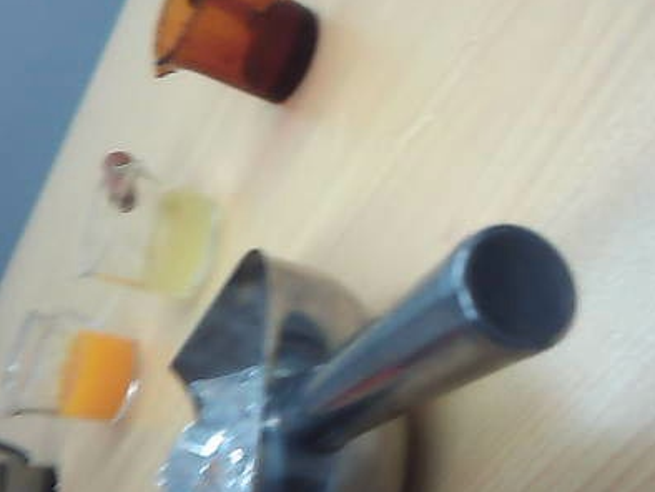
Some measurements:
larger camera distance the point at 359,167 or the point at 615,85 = the point at 359,167
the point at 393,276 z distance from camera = 257 millimeters
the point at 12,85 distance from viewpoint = 1660 millimeters
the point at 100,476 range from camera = 442 millimeters
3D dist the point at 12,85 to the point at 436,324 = 1743 millimeters
